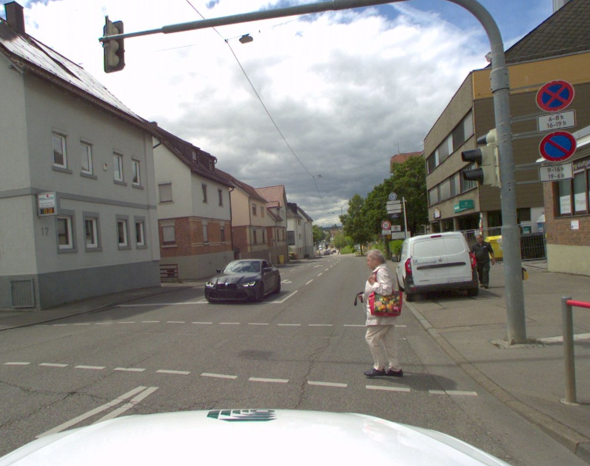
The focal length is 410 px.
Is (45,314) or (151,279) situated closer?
(45,314)

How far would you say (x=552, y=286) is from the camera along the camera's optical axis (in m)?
12.5

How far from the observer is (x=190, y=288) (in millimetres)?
20737

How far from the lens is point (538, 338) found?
6487mm

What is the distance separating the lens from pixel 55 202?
1329 centimetres

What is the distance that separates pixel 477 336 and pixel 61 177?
14681 millimetres

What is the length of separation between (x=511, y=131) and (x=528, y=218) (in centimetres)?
2128

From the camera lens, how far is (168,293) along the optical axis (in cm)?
1834

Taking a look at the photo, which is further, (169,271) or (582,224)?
(169,271)

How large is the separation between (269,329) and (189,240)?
20.8 meters

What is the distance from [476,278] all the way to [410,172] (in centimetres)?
3629

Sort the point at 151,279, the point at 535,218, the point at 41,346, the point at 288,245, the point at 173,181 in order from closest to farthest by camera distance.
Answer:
the point at 41,346, the point at 151,279, the point at 535,218, the point at 173,181, the point at 288,245

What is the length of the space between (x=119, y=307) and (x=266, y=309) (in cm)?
586

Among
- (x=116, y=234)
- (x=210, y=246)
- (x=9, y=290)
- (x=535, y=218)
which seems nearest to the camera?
(x=9, y=290)

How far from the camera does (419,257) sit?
11590 millimetres

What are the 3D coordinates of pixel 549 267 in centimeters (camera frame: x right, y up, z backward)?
(939, -132, -1721)

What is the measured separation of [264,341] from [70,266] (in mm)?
11192

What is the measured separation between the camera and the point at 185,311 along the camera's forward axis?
11.1 m

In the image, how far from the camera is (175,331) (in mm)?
8232

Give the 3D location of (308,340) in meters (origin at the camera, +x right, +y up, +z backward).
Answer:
(0.18, -1.87, -7.31)

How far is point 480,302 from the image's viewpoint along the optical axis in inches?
410

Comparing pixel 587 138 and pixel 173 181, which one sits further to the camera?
pixel 173 181

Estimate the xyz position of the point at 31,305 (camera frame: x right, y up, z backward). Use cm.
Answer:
(-921, -248, -1307)
